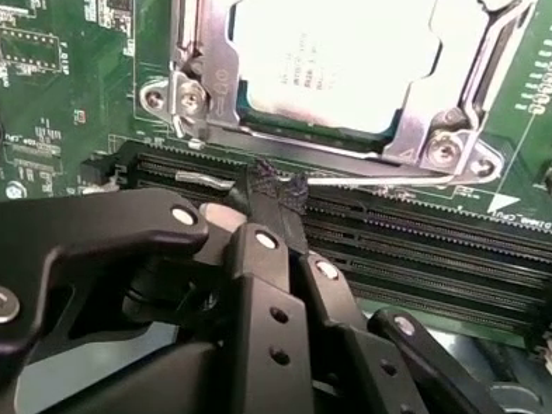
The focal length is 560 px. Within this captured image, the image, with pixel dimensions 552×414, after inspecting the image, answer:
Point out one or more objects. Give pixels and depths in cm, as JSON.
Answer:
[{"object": "thin bright lever rod", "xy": [361, 181], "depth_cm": 16.6}]

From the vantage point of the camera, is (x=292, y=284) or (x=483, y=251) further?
(x=483, y=251)

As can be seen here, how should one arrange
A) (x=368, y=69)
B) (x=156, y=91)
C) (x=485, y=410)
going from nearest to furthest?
(x=485, y=410) < (x=368, y=69) < (x=156, y=91)

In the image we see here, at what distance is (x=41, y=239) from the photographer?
8.4 centimetres

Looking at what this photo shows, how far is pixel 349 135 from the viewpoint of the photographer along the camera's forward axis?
0.511 ft

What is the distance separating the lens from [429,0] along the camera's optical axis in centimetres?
13.2

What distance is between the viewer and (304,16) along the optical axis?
13.7cm

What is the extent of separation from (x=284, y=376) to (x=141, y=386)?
20 millimetres

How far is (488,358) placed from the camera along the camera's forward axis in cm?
18.9

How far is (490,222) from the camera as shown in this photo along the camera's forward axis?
0.167 meters

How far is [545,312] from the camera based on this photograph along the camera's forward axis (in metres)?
0.171

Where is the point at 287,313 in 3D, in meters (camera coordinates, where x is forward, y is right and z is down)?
(0.096, 0.002, 0.018)

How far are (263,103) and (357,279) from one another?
6.9cm

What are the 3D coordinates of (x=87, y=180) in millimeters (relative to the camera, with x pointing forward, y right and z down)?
(162, -56, -8)

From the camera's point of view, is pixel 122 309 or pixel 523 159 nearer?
pixel 122 309

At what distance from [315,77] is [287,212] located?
0.035m

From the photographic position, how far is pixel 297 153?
16.3cm

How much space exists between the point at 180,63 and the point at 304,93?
0.112 feet
